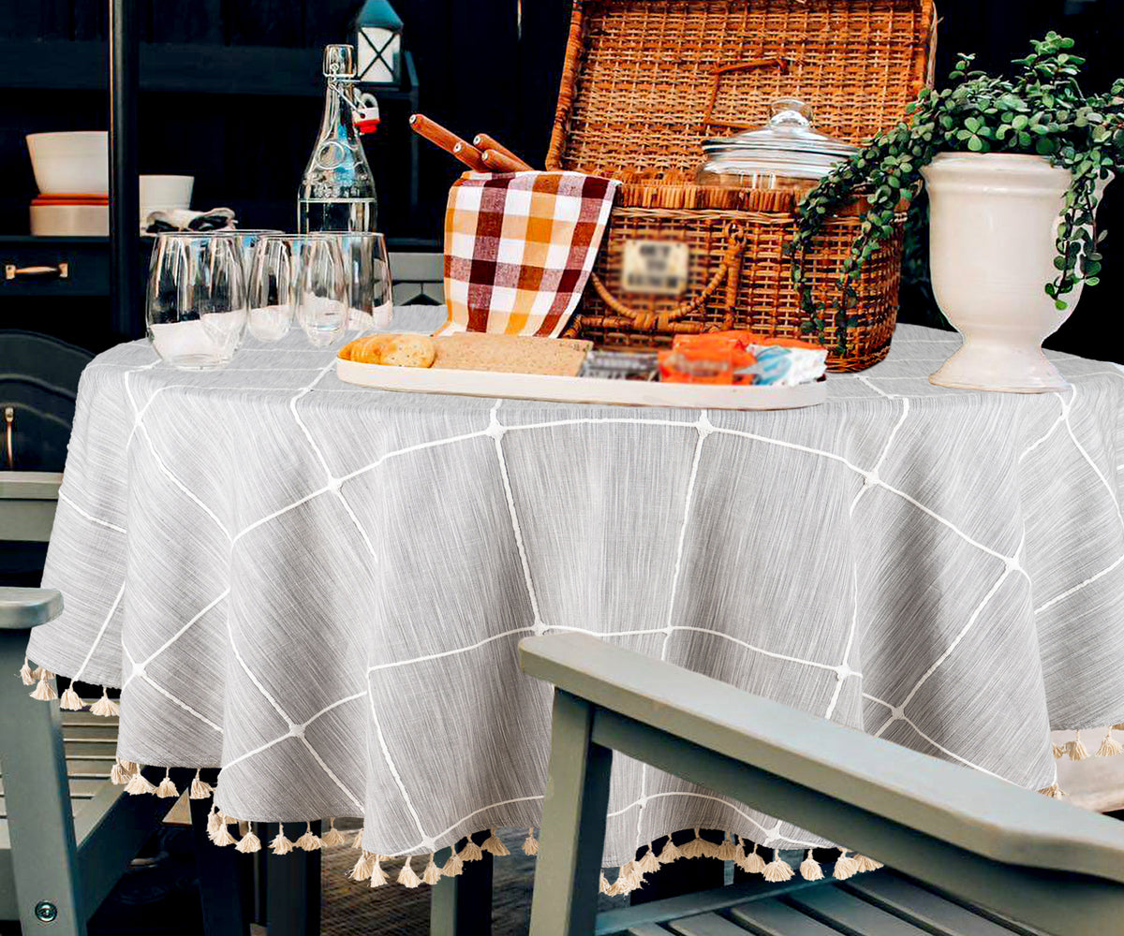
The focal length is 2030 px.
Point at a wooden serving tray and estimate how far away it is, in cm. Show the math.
Position in the image: (572, 388)
Endpoints: (336, 372), (821, 399)
Size in the image = √((821 - 336)² + (399 - 372)²) = 486 px
Actual size ≈ 37.6 cm
Depth = focal length × actual size / size in the image = 2030 × 37.6 / 486 = 157.1 cm
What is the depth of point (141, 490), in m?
1.59
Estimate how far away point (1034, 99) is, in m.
1.65
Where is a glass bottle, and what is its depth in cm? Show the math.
Position in the image: (337, 157)
Endpoints: (335, 229), (342, 45)
Size in the image = √((342 - 335)² + (229 - 45)²) = 184 px
Actual size ≈ 21.6 cm
Depth = focal length × actual size / size in the image = 2030 × 21.6 / 184 = 238.3 cm
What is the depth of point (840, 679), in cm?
151.1
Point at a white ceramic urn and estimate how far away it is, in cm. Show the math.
Position in the image: (996, 265)
Endpoints: (989, 153), (1007, 391)
Size in the image = √((1007 - 989)² + (391 - 153)²) = 239 px
Actual size ≈ 19.8 cm
Depth = focal length × actual size / size in the image = 2030 × 19.8 / 239 = 168.2 cm
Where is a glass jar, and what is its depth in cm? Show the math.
Position in the image: (775, 153)
Endpoints: (699, 168), (856, 146)
Size in the image = √((856 - 699)² + (168 - 146)²) = 159 px
Actual size ≈ 13.8 cm
Depth = focal length × actual size / size in the image = 2030 × 13.8 / 159 = 176.2 cm
